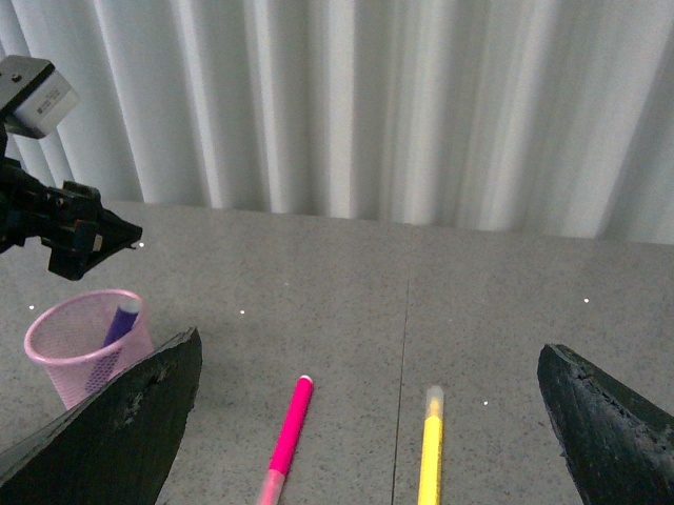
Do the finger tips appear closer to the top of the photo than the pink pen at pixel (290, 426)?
Yes.
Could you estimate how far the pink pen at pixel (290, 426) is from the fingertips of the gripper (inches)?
11.0 inches.
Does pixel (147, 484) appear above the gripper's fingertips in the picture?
No.
